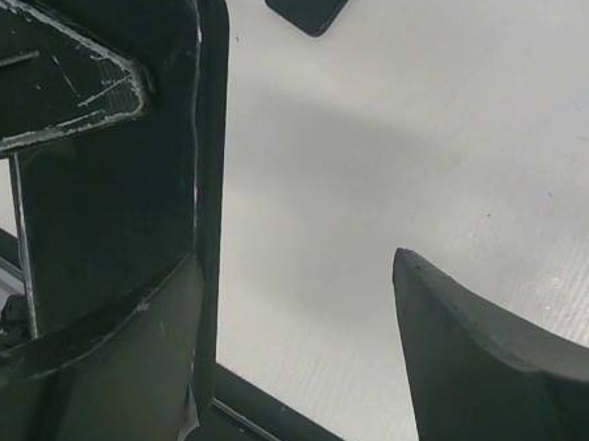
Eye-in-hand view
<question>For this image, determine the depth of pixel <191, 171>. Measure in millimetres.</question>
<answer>146 mm</answer>
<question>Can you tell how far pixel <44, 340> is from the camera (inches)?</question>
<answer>3.4 in</answer>
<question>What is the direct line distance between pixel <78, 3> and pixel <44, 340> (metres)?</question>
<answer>0.090 m</answer>
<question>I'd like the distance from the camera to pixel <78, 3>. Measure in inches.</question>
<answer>5.2 in</answer>
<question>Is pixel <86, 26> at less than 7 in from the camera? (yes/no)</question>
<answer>yes</answer>
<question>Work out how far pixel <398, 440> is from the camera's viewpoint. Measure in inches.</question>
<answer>14.8 in</answer>
